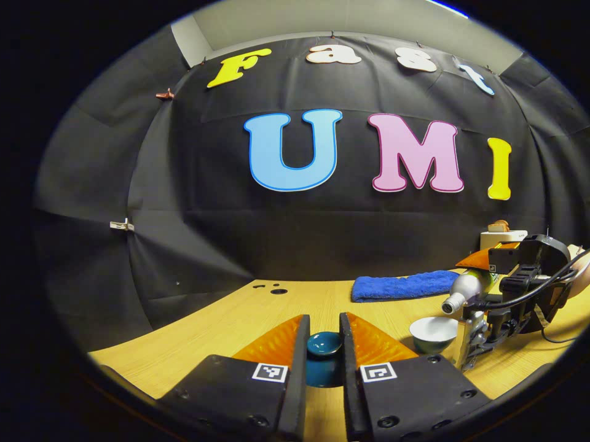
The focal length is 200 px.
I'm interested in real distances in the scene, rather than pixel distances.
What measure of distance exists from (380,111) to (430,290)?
69.0 centimetres

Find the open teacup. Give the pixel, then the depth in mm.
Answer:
(433, 334), 183 mm

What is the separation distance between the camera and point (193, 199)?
2.161 ft

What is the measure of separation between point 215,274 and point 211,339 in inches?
17.45

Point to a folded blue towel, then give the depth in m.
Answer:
[401,286], 0.486 m

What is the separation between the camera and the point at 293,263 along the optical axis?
69.4 cm

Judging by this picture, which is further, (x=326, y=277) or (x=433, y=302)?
(x=326, y=277)

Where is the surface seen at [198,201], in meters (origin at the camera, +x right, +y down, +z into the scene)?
(-0.352, -0.079, 0.660)

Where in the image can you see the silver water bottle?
[465, 290]

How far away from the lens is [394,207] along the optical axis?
0.604 metres

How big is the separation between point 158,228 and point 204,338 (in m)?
0.476

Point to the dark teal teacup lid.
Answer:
(324, 344)

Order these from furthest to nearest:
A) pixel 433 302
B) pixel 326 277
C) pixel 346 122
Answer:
1. pixel 326 277
2. pixel 346 122
3. pixel 433 302

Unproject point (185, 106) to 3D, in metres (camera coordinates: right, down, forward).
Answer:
(-0.507, -0.553, 0.620)

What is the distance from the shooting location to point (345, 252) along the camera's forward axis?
2.151 ft

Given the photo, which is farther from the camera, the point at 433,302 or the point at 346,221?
the point at 346,221

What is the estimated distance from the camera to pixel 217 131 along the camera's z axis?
63.0 centimetres

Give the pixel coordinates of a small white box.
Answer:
(503, 238)

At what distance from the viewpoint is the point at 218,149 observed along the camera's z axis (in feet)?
2.080

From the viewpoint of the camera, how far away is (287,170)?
61.7 centimetres

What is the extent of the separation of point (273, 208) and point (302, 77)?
0.606 m

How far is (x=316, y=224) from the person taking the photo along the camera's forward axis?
2.144ft

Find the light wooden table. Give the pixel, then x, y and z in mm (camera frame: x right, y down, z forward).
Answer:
[227,318], at (-162, 244, 380)
